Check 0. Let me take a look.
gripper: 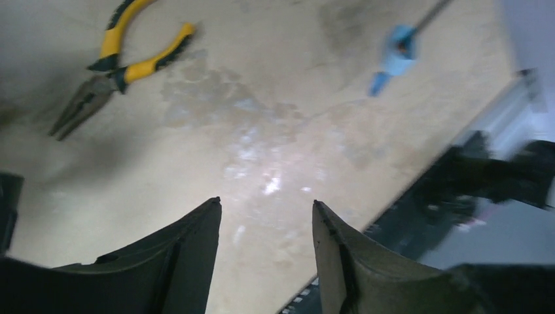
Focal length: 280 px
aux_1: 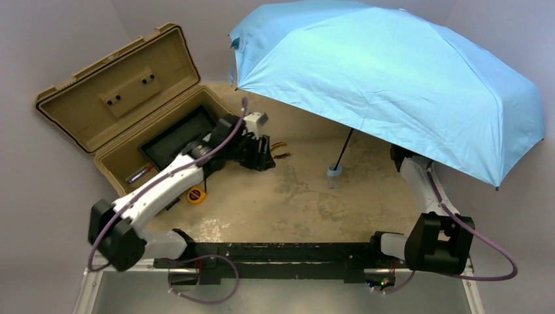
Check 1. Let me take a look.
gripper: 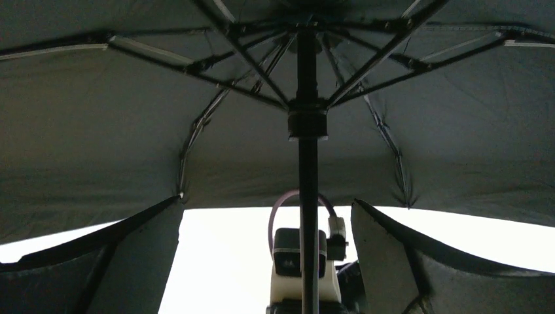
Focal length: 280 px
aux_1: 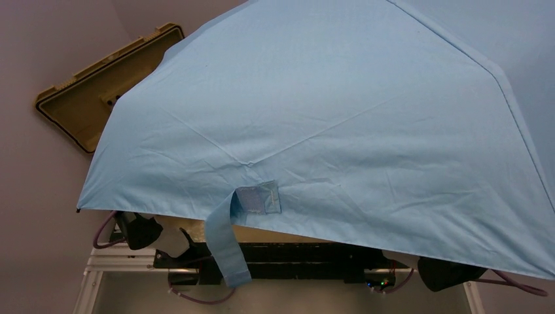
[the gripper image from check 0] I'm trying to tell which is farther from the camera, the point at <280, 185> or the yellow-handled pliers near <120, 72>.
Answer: point at <280, 185>
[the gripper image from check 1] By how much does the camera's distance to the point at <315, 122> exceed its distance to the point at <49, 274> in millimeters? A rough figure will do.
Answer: 89
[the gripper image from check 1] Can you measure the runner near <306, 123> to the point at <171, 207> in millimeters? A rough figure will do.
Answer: 80
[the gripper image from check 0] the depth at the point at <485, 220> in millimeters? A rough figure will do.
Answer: 533
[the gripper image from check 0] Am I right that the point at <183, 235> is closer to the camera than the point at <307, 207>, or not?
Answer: Yes.
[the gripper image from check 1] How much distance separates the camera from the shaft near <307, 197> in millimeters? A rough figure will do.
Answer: 154
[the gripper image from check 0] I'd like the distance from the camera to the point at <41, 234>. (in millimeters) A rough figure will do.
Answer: 249
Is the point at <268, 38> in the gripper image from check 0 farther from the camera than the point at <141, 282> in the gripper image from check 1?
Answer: Yes.
